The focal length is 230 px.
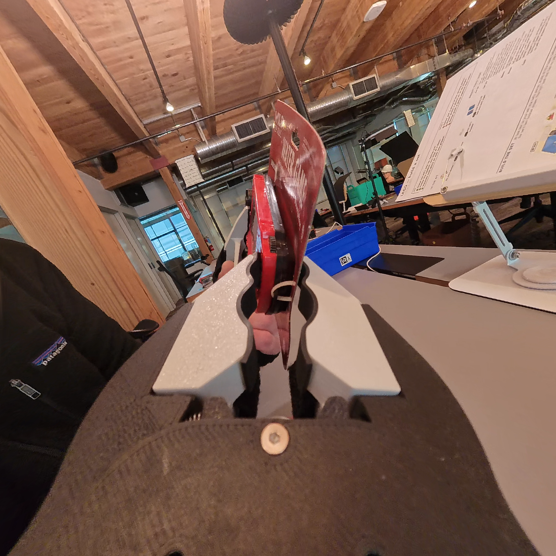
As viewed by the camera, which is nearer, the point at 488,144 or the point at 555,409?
the point at 555,409

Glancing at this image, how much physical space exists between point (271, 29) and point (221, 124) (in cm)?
437.1

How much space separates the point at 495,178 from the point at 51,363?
618 millimetres

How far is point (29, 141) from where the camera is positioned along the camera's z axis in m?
0.67

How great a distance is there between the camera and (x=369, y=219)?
2.80m

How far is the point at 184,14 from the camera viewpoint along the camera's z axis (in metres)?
2.62

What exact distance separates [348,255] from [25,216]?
1.00m

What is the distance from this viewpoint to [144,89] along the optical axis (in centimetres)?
342.4

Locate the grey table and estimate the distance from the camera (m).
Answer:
(451,346), 0.318 m

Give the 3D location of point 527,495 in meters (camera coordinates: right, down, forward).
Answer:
(0.181, 0.158, 0.169)

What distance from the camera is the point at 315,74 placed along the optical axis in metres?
4.76

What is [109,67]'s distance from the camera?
2.86 metres

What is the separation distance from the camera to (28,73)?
2515mm

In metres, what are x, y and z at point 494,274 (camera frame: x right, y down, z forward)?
(0.389, -0.007, 0.419)

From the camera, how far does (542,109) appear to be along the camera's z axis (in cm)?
31.1

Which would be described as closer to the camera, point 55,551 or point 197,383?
point 55,551

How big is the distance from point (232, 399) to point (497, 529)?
0.204ft

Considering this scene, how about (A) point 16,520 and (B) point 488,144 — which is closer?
(A) point 16,520
